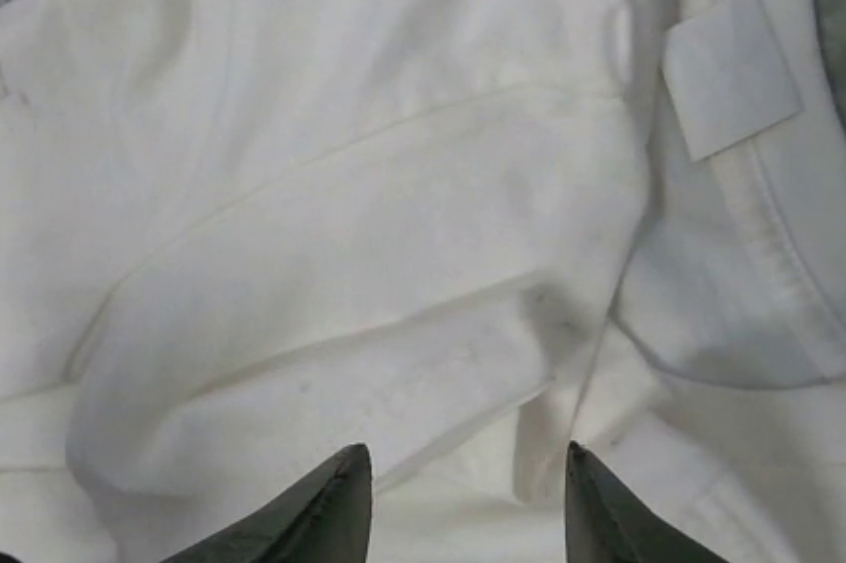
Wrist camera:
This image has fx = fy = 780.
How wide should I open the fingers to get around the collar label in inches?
The width of the collar label is 1.1 inches.
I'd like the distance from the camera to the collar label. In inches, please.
Relative to the camera, the collar label sits at a depth of 7.2 inches.
